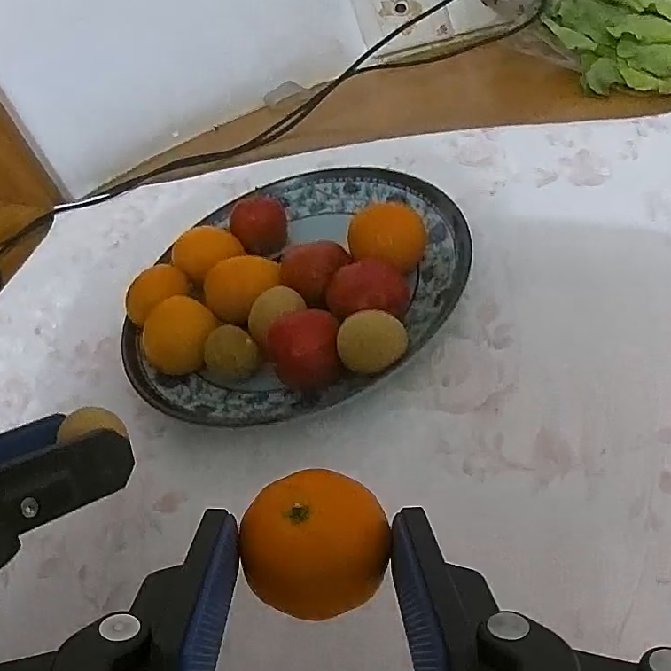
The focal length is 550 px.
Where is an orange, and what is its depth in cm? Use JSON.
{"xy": [314, 538], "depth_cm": 11.0}
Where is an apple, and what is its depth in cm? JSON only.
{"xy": [362, 285], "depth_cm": 20.9}
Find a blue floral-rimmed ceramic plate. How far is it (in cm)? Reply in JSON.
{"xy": [318, 202], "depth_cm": 29.9}
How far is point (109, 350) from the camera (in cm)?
29.2
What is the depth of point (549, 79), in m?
0.35
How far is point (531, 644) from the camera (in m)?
0.07
